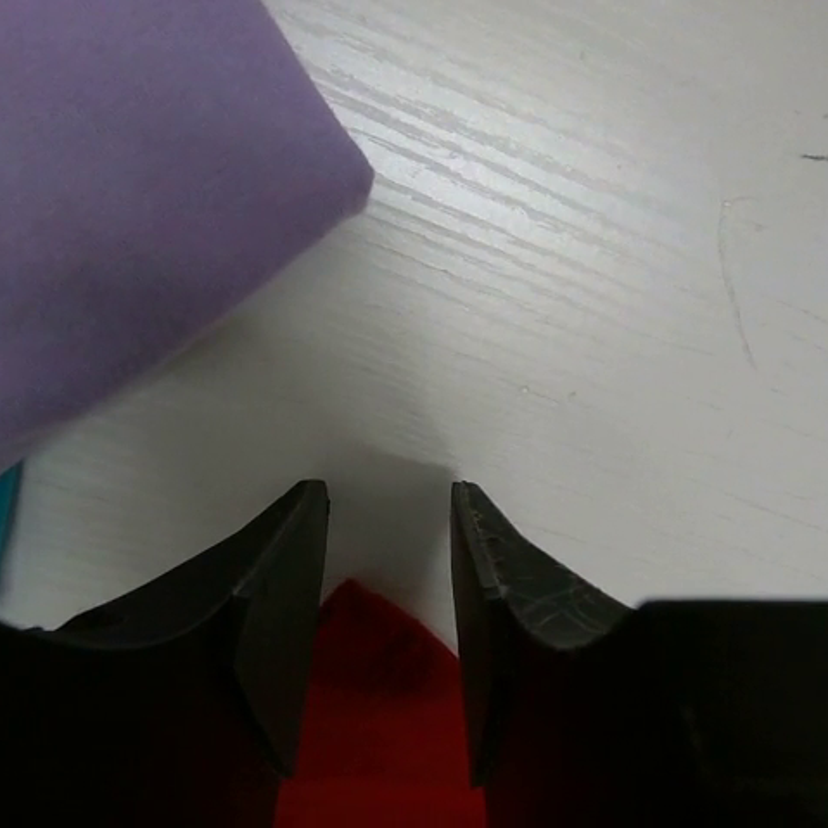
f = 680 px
measured depth of the red cloth at (382, 763) (inches): 6.8
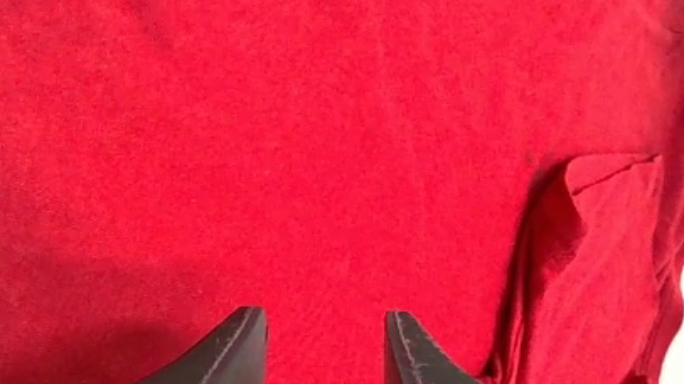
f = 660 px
measured depth of the red cloth at (150, 85) (inches): 6.4
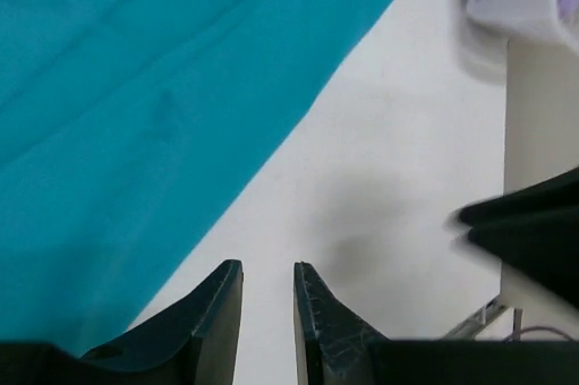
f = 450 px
measured depth of the teal cloth at (116, 86) (inches): 8.4
